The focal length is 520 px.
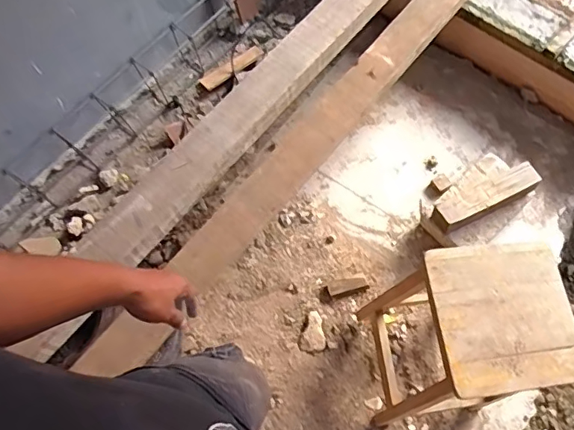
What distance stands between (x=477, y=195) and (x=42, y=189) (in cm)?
144.2

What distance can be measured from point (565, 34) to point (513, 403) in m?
1.166

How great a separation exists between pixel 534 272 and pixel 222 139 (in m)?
0.865

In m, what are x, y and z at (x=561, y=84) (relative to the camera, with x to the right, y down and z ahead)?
(0.944, -0.447, 1.708)

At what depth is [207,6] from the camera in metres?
1.870

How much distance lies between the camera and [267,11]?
6.941 ft

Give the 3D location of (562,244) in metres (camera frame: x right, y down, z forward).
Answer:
(0.895, 0.095, 1.591)

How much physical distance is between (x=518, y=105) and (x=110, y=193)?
1.440m

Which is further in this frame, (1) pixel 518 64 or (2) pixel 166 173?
(1) pixel 518 64

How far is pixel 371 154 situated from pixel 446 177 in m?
0.263

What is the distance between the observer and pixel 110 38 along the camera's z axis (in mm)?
1757

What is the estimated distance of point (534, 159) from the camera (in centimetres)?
169.8

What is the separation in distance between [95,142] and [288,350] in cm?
100.9

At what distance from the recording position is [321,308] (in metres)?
1.512

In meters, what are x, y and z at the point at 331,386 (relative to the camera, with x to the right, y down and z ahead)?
(0.127, 0.473, 1.402)

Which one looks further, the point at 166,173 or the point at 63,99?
the point at 63,99

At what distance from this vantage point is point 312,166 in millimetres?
1442

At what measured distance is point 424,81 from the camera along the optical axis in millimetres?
1853

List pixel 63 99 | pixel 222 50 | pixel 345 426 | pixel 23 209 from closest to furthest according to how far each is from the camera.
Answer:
pixel 345 426 → pixel 63 99 → pixel 23 209 → pixel 222 50

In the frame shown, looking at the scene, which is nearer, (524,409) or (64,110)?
(524,409)

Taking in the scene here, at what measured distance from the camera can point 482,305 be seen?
0.958m

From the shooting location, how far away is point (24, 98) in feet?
5.155

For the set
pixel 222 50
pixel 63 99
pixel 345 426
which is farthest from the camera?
pixel 222 50
